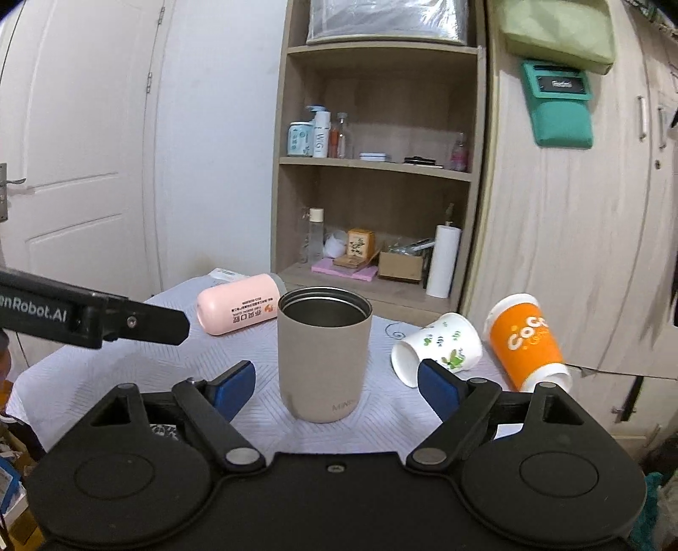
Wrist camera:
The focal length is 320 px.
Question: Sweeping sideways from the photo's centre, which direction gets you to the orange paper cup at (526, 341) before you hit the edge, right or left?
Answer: Right.

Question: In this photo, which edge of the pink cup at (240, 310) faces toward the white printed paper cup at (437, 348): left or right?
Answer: Right.

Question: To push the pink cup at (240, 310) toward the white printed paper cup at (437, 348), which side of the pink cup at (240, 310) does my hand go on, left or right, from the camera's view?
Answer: Left.

